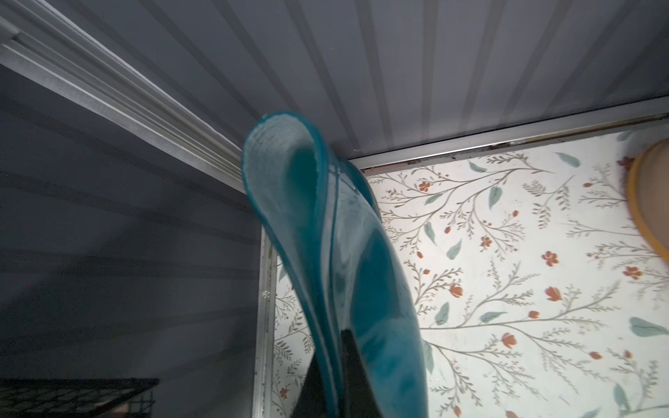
more distant of pixel (323,372) / pixel (537,31) = pixel (537,31)
camera-to-pixel (240,272) distance (meters) = 0.417
pixel (470,277) range from camera (meters) = 0.313
